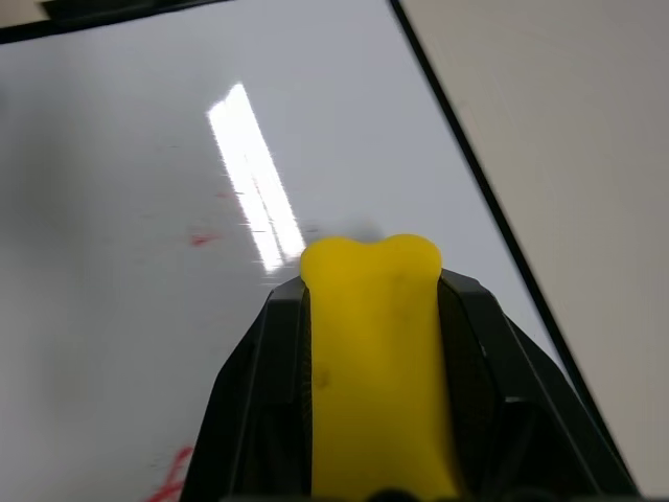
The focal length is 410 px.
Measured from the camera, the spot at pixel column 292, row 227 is 116 mm away.
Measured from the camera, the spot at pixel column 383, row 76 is 130 mm away.
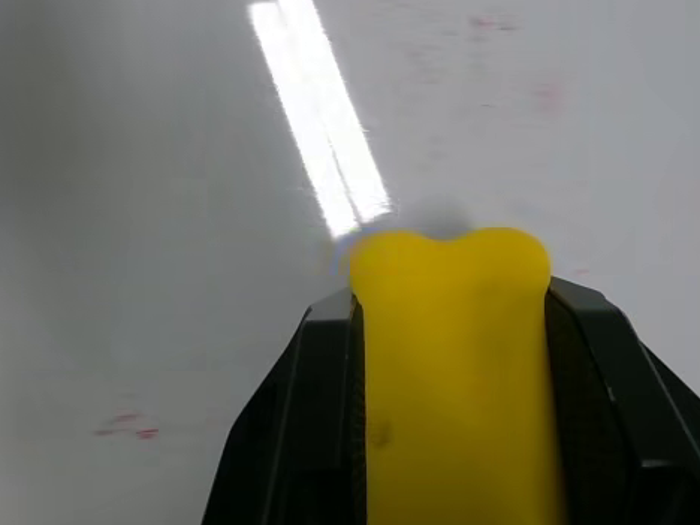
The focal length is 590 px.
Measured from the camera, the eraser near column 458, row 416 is 81 mm away.
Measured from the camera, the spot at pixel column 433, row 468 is 77 mm away.
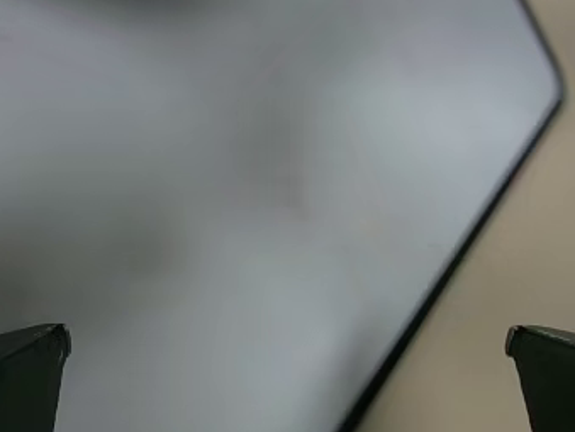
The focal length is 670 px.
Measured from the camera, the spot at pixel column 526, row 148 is 234 mm away.
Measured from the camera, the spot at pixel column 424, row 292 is 180 mm away.
